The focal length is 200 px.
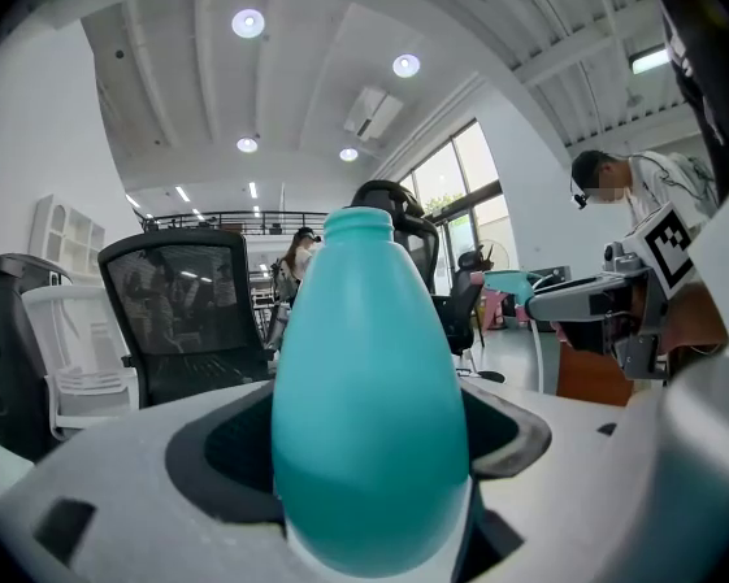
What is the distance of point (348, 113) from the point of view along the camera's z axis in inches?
158.01

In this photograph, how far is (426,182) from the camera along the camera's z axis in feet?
16.544

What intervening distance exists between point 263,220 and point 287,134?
2.577 m

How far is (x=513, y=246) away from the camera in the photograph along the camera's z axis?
10.772 feet

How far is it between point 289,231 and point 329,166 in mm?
2403

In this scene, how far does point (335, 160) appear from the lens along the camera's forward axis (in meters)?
5.383

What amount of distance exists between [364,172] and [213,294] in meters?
6.732

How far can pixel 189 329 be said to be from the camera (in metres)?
0.438

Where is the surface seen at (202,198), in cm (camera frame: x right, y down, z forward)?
(-477.9, -272.4, 444.8)

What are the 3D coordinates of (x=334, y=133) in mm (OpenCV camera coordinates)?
(-856, -4490, 4595)

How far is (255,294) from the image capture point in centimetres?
558.9

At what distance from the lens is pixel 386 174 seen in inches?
223.71

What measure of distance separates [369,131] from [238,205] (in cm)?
442.6

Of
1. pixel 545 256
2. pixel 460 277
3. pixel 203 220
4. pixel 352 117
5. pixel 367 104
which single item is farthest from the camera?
pixel 203 220

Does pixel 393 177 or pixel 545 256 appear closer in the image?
pixel 545 256

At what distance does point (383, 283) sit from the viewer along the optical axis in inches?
2.79

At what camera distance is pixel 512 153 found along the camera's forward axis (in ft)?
8.346

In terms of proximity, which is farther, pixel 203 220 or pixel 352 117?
pixel 203 220

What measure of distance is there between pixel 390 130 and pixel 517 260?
16.175ft

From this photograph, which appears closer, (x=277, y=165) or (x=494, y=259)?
(x=494, y=259)

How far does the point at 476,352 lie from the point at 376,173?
5.835m

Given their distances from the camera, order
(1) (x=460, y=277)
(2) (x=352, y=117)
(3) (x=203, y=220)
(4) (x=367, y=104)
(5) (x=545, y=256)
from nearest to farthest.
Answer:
1. (1) (x=460, y=277)
2. (5) (x=545, y=256)
3. (4) (x=367, y=104)
4. (2) (x=352, y=117)
5. (3) (x=203, y=220)

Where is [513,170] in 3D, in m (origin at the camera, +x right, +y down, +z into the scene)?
(2.653, -2.138, 2.625)
